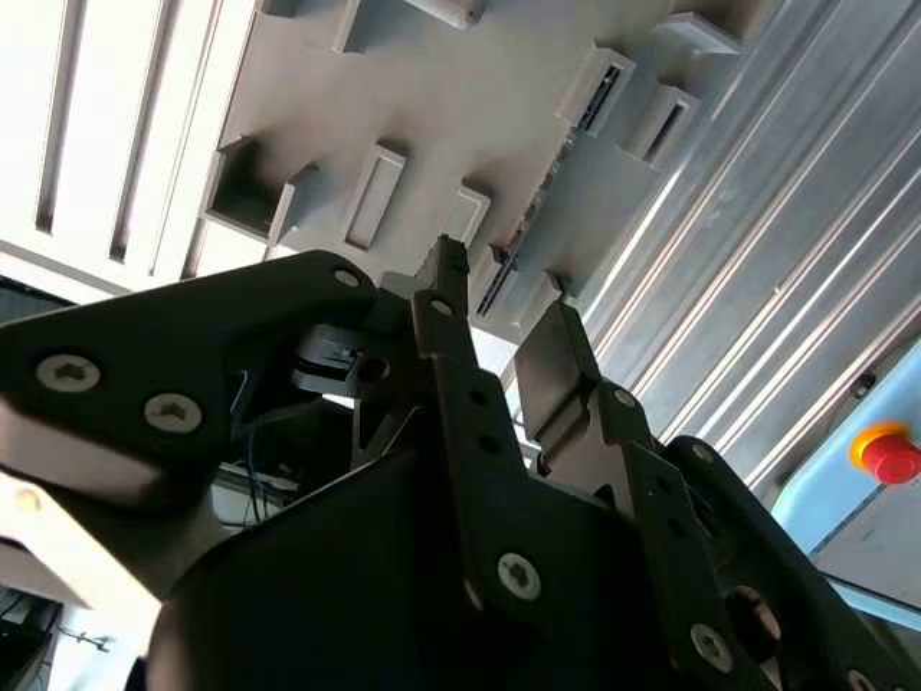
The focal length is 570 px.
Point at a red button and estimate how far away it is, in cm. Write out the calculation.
Location: (890, 457)
Edge pixels: (877, 476), (910, 442)
Size in pixels = sqrt((910 - 877)^2 + (476 - 442)^2) = 47 px
True size ≈ 2.7 cm
Distance from the camera = focal length * true size / size in pixels = 570 * 2.7 / 47 = 32.7 cm
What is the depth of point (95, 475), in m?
0.064
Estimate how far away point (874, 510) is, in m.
0.373
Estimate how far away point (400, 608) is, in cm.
6.4
